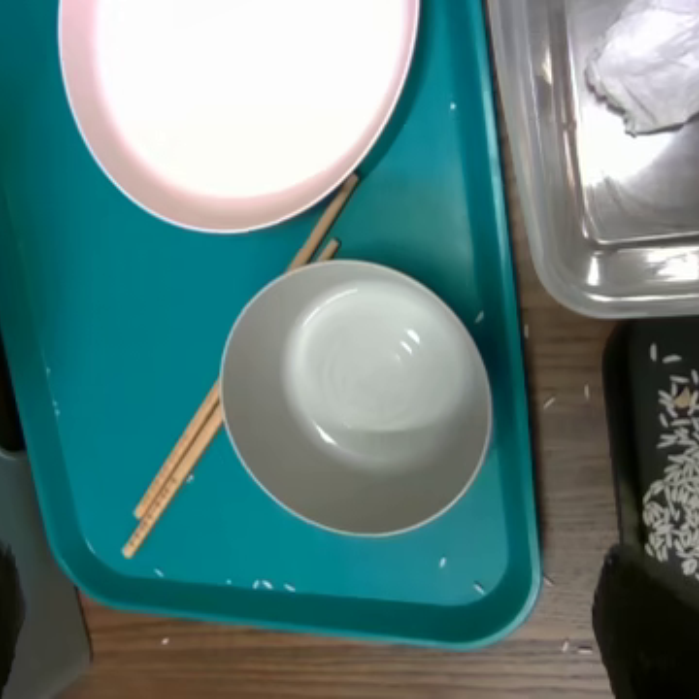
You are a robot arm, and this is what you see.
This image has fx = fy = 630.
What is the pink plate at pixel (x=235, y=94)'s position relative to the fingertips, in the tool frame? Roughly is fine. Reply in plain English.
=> Seen from the gripper's frame, the fingertips reach the pink plate by moving 35 mm left, 56 mm up and 259 mm forward.
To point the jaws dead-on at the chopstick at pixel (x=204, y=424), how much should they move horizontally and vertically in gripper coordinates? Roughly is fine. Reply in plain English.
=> To line the gripper up with the chopstick at pixel (x=204, y=424) in its own frame, it should move 58 mm left and 116 mm down.
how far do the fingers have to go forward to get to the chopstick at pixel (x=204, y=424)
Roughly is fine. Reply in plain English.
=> For the fingertips to be even with the chopstick at pixel (x=204, y=424), the arm must advance 232 mm.
